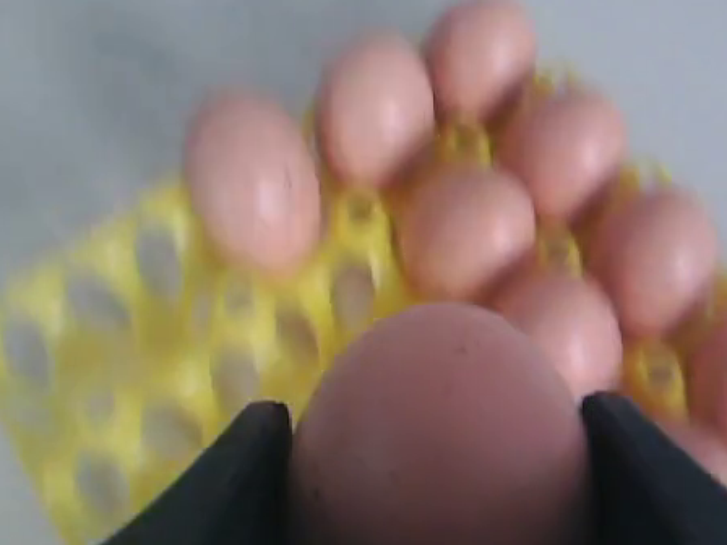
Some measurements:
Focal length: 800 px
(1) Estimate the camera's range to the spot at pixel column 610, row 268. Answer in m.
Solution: 0.257 meters
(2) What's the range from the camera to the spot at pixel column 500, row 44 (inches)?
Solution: 10.5 inches
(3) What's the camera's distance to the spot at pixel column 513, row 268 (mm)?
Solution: 243 millimeters
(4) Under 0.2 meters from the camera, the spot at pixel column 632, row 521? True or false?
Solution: true
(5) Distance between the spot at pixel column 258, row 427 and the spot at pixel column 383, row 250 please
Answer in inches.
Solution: 6.4 inches
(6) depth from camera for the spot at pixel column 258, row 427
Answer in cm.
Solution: 10.8 centimeters
